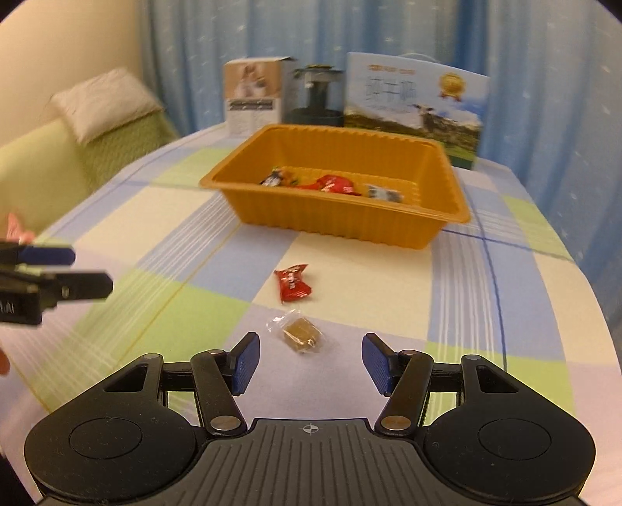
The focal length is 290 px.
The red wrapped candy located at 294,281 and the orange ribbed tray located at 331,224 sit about 3.3 in from each other.
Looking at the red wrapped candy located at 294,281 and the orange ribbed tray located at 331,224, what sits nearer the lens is the red wrapped candy.
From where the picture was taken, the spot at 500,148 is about 23.2 in away.
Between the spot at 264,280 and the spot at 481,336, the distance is 7.8 in.
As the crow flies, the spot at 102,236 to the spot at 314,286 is 11.7 in.
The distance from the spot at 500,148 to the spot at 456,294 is 23.4 in.
